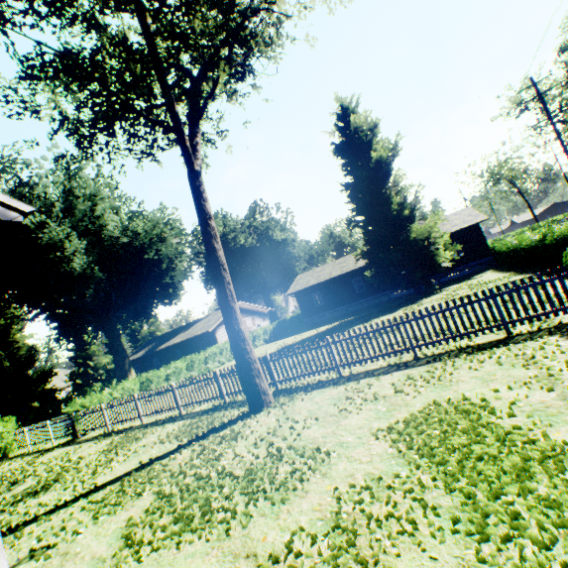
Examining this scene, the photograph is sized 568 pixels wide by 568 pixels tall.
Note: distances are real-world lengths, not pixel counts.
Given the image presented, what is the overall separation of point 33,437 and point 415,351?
2219cm

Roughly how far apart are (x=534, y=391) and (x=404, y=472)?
2.92 metres

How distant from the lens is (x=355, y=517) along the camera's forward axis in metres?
3.90

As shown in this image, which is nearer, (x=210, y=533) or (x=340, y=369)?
(x=210, y=533)

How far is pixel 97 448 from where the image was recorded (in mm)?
12813

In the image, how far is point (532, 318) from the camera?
9.49 meters

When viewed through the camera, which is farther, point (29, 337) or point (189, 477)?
point (29, 337)

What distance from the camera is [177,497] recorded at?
6051 mm

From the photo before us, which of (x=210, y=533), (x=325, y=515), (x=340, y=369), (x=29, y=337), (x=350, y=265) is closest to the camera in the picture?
(x=325, y=515)

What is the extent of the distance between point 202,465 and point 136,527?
5.93 feet

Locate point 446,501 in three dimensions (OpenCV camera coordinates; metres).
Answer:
(1.88, 2.52, 3.77)

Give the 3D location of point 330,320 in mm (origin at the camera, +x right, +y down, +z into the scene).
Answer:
(5263, 4190, 36421)

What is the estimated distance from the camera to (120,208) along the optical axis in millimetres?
37897

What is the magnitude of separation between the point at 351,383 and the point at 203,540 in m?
6.08

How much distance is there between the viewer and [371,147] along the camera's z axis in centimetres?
2943

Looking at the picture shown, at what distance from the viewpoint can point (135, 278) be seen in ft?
110

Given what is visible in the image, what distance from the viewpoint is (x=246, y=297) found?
198 ft

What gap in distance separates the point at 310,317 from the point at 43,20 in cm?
3348

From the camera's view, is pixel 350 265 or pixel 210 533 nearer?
pixel 210 533

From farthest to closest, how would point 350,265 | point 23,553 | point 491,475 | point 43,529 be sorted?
1. point 350,265
2. point 43,529
3. point 23,553
4. point 491,475

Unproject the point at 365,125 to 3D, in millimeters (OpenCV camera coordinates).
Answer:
(7414, -14542, 29254)

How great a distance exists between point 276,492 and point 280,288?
57.2m

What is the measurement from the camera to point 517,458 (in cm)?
408
